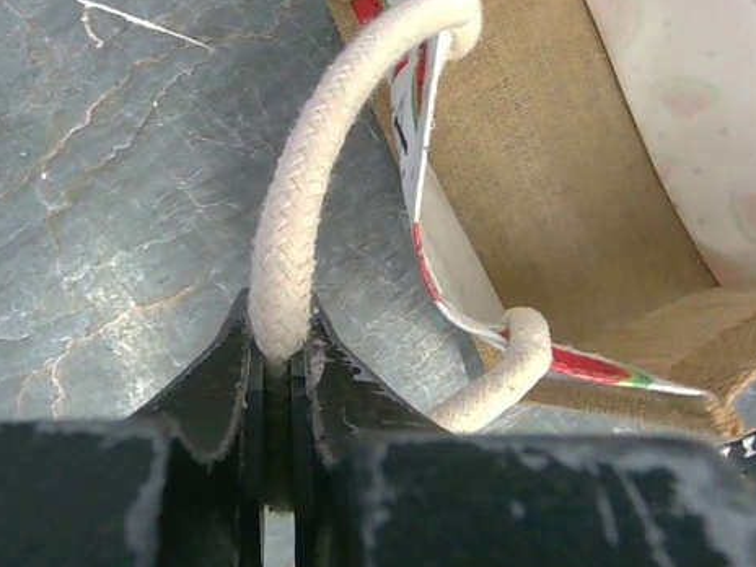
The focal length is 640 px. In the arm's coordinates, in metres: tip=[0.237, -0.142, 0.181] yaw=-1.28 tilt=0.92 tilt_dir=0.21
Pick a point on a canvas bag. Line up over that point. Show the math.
Canvas bag: pixel (543, 168)
Where the gripper would land: (280, 299)
Error right in the picture ≈ 0.154 m
Error up in the picture ≈ 0.049 m
Picture right, in the arm's axes = (cos(yaw), sin(yaw)) = (cos(-1.28), sin(-1.28)) = (0.287, -0.958)
Picture up, in the arm's axes = (-sin(yaw), cos(yaw)) = (0.958, 0.287)
Move = error right × picture right + error up × picture up = 0.154 × (0.287, -0.958) + 0.049 × (0.958, 0.287) = (0.091, -0.133) m
New position = tip + move = (0.237, -0.142) + (0.091, -0.133) = (0.328, -0.275) m
Length of the move = √(0.091² + (-0.133)²) = 0.161 m
Lined up to begin with (within 0.02 m)? 0.161 ≥ 0.02, so no
